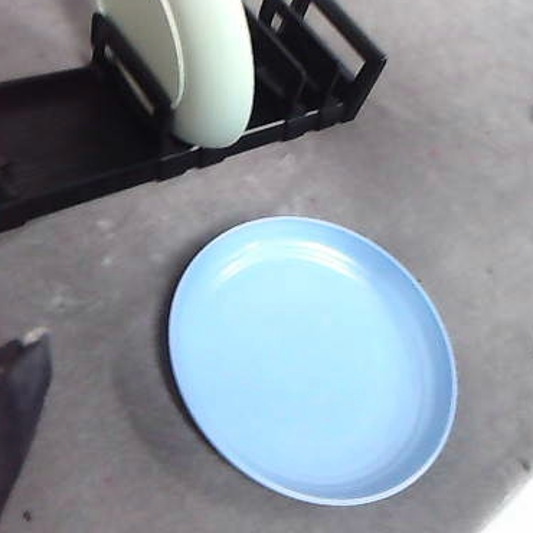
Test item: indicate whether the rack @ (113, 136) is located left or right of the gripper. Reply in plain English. From what I can see, left.
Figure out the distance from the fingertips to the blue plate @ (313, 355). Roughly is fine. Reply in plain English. Around 339mm, I'd say.
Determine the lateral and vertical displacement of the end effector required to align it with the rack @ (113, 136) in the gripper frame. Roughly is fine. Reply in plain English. It's 144mm left and 69mm down in the gripper's frame.
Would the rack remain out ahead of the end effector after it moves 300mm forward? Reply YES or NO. YES
